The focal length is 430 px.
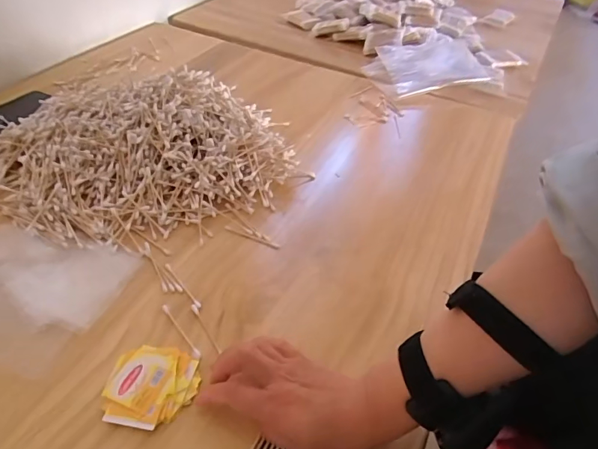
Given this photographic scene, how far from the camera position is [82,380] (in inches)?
14.55

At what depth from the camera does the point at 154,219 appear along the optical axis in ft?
1.669

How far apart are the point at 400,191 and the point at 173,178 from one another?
0.307 meters

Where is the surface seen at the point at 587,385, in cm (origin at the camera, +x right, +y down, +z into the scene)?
(23.7, 13.2, 34.9)

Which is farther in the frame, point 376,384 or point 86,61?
point 86,61

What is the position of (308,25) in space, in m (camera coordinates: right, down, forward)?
(0.021, -0.467, 1.017)

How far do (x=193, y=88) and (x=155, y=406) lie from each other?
414 millimetres

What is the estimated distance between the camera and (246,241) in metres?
0.501

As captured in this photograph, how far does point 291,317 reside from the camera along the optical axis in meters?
0.425

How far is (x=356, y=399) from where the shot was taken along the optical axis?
32.2 centimetres

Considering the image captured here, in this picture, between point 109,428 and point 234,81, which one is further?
point 234,81

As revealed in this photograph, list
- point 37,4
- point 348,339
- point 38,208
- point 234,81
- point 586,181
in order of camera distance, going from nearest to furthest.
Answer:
point 586,181
point 348,339
point 38,208
point 234,81
point 37,4

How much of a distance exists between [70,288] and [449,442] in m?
0.373

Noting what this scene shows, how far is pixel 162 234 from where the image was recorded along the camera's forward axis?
50.0cm

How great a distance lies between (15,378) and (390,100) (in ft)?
2.246

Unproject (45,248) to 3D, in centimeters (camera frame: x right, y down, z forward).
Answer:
(-28.0, 2.7, 47.0)

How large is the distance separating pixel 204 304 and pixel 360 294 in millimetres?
162

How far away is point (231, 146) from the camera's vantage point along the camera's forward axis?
0.548m

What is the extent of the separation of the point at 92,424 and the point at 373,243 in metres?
0.339

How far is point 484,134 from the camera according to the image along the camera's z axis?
71.6 centimetres

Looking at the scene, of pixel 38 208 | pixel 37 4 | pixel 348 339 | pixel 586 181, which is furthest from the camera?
pixel 37 4

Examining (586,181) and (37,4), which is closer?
(586,181)

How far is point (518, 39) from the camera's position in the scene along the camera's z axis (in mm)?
1046
